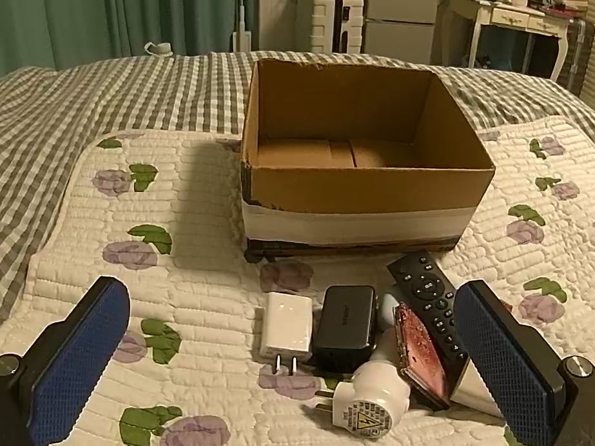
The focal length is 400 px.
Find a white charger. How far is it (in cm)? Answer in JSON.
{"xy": [287, 327], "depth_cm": 29.5}
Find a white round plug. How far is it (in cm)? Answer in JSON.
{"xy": [369, 402], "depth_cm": 20.6}
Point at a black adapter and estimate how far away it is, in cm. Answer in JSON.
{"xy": [347, 327], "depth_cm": 28.7}
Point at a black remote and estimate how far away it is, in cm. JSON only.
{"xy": [425, 288], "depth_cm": 31.3}
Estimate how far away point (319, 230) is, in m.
0.337
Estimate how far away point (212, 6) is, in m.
2.215
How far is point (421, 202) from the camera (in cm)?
32.5
